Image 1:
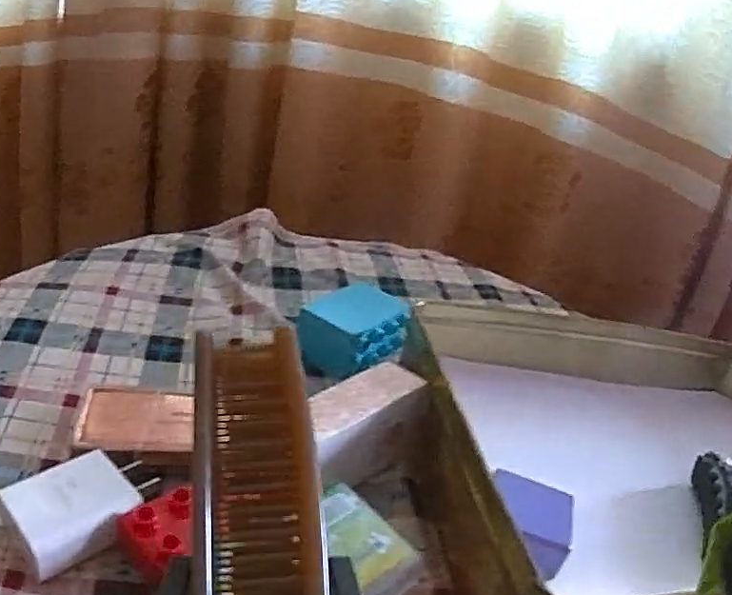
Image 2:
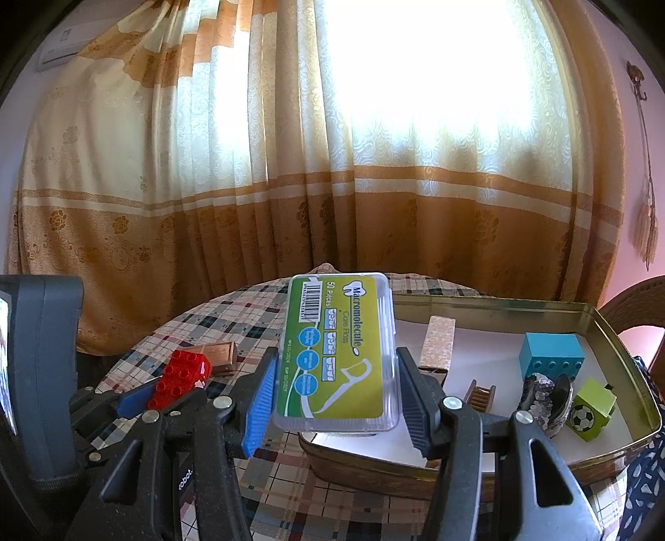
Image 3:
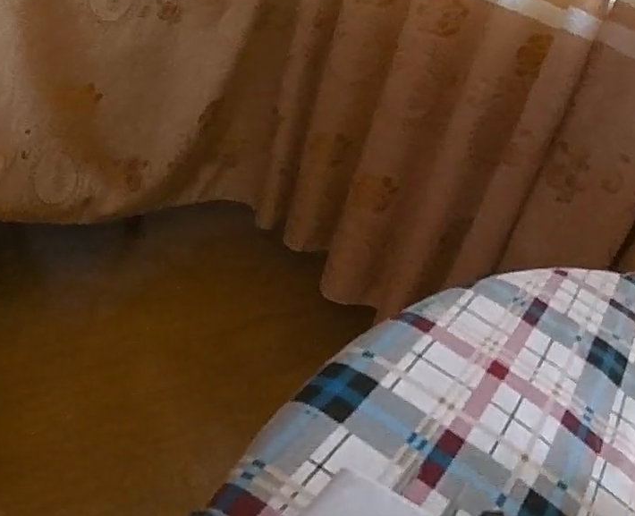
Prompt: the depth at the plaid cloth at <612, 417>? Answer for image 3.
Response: approx. 0.193 meters

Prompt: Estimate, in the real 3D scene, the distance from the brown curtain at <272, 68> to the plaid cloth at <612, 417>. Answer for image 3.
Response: approx. 1.015 meters

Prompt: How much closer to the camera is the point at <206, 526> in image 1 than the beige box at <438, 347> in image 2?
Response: 0.095 meters

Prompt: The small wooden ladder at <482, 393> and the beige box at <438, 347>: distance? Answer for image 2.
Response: approx. 0.056 meters

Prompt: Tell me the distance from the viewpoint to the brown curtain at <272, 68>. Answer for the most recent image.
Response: approx. 1.076 meters

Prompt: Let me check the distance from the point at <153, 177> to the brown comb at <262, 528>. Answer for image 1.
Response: approx. 0.684 meters

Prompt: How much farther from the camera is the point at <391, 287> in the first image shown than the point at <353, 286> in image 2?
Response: 0.311 meters

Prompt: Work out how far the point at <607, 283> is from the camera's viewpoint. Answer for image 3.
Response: approx. 0.277 meters

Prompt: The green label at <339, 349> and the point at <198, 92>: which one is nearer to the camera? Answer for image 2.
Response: the green label at <339, 349>

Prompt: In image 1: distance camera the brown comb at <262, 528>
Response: approx. 0.098 meters

